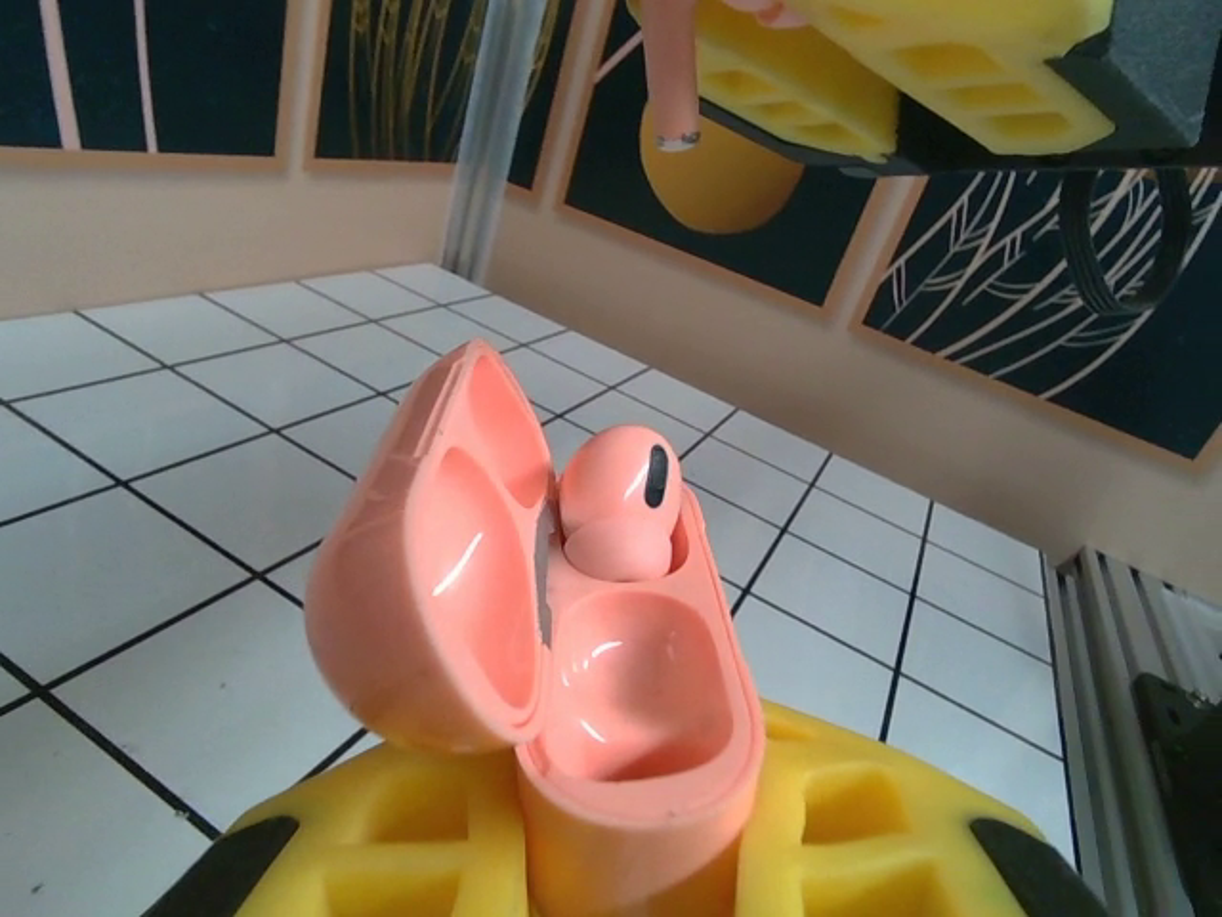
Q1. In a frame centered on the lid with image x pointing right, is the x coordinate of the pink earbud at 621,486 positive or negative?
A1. Positive.

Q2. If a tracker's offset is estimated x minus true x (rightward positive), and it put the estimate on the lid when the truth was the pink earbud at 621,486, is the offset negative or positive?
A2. Negative.

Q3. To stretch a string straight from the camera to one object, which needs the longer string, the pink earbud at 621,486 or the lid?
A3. The pink earbud.

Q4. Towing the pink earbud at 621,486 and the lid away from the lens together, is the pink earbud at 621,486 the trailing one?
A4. No.

